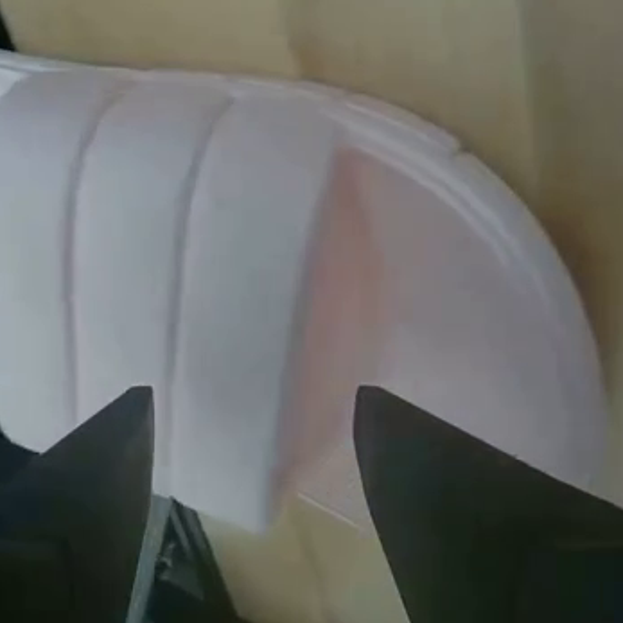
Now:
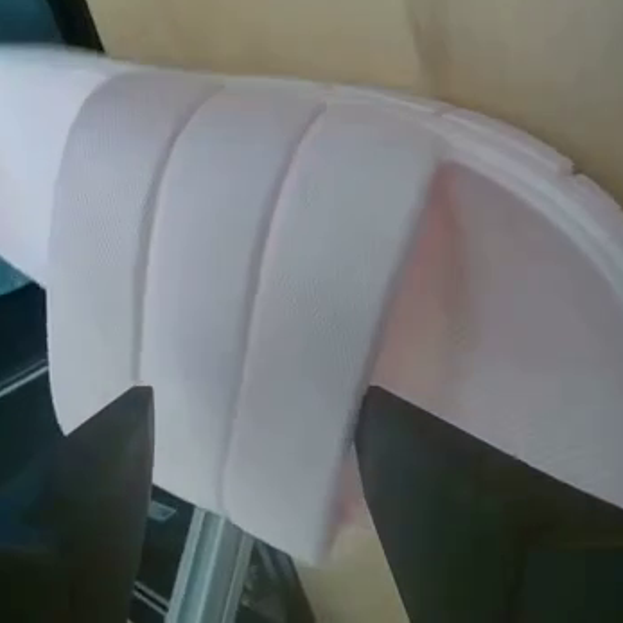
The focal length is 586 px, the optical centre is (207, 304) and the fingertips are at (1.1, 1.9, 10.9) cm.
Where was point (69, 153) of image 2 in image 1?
out of view
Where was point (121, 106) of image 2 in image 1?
[32, 110]
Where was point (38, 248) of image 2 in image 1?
out of view
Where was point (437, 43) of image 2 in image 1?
[304, 36]
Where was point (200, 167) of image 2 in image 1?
[115, 169]
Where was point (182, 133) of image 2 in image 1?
[95, 135]
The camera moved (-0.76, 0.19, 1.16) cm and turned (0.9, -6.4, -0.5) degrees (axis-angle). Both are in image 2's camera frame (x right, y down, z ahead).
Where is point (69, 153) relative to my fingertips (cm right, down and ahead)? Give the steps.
Match in image 1: out of view, so can't triangulate
Depth ~ 12.4 cm
Right of the camera = (x - centre x) * depth / focal length = (69 - 207) * 12.4 / 586 = -2.9 cm
Down from the camera = (y - centre y) * depth / focal length = (153 - 304) * 12.4 / 586 = -3.2 cm
Offset = (right, down, depth) - fingertips = (-2.9, -3.2, 12.4) - (1.1, 1.9, 10.9) = (-4.0, -5.1, 1.5) cm
If I closed now, would that point be between the fingertips? no
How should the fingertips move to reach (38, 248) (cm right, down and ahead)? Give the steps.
Match in image 1: out of view, so can't triangulate
Depth ~ 15.8 cm
Right of the camera = (x - centre x) * depth / focal length = (38 - 207) * 15.8 / 586 = -4.6 cm
Down from the camera = (y - centre y) * depth / focal length = (248 - 304) * 15.8 / 586 = -1.5 cm
Offset = (right, down, depth) - fingertips = (-4.6, -1.5, 15.8) - (1.1, 1.9, 10.9) = (-5.7, -3.4, 4.9) cm
If I closed now, would that point be between the fingertips? no
